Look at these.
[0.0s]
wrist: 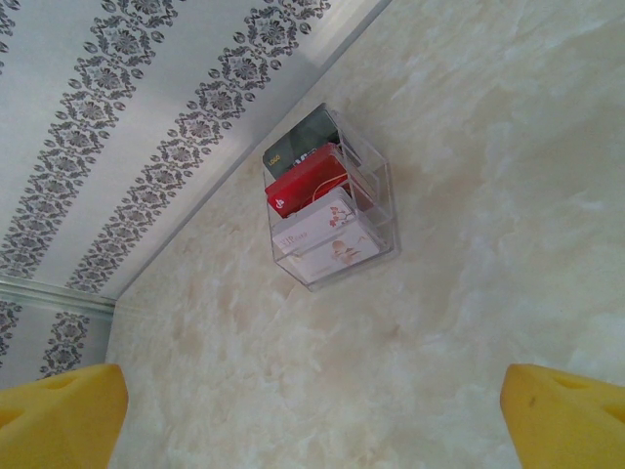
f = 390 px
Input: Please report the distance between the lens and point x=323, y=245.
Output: 323 millimetres
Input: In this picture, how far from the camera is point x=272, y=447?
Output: 340 millimetres
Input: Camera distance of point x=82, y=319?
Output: 882 millimetres
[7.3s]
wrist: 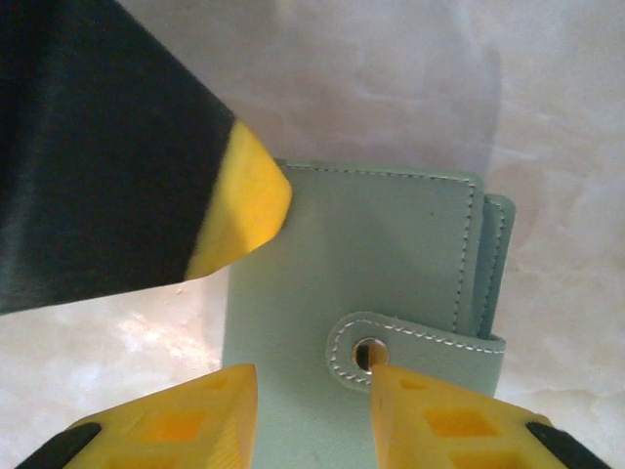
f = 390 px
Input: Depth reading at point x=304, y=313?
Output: 110 millimetres
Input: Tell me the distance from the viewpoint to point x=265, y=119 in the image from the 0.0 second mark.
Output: 563 millimetres
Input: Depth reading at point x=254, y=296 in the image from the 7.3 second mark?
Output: 115 millimetres
